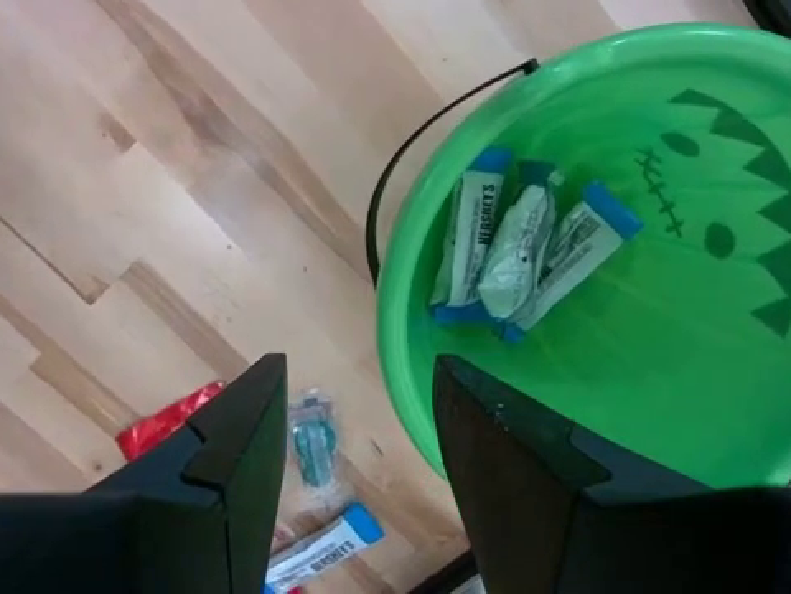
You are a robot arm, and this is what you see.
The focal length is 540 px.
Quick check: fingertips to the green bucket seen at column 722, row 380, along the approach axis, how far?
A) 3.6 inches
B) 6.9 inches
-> A) 3.6 inches
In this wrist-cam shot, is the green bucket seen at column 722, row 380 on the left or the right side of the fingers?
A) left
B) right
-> B) right
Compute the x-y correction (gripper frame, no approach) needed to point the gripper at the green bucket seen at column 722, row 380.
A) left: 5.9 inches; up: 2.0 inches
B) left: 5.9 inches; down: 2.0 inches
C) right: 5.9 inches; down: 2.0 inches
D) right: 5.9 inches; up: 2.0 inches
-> C) right: 5.9 inches; down: 2.0 inches
